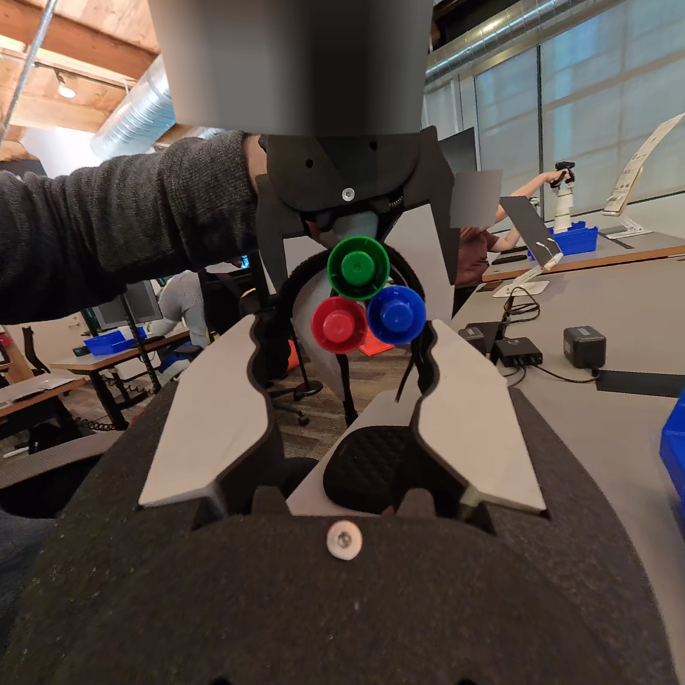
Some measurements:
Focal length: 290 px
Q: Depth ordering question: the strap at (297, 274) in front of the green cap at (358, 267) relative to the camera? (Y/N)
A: N
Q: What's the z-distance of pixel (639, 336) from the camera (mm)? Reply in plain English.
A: Relative to the camera, pixel (639, 336) sits at a depth of 603 mm.
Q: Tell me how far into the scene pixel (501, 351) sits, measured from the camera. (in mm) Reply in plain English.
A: Along the camera's viewing axis, pixel (501, 351) is 626 mm out.
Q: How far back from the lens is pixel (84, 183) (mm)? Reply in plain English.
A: The image puts pixel (84, 183) at a depth of 258 mm.
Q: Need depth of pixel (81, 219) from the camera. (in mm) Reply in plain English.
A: Pixel (81, 219) is at a depth of 262 mm.
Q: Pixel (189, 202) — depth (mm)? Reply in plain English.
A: Pixel (189, 202) has a depth from the camera of 237 mm.
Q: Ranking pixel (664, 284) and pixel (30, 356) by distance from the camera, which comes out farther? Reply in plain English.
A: In this photo, of pixel (664, 284) and pixel (30, 356), the more distant one is pixel (30, 356).
